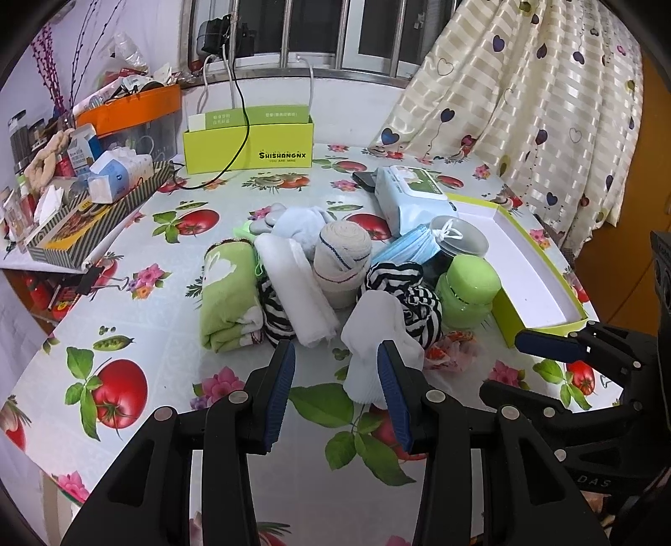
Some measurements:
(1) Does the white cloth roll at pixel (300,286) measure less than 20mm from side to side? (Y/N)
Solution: N
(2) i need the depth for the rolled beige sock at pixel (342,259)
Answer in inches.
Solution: around 7.5in
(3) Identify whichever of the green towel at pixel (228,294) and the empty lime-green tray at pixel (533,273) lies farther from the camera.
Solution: the empty lime-green tray
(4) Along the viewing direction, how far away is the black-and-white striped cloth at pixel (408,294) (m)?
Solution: around 0.208m
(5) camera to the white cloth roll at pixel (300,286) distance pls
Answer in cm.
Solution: around 20.1cm
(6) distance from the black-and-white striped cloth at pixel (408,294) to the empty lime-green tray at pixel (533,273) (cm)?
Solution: around 27.4cm
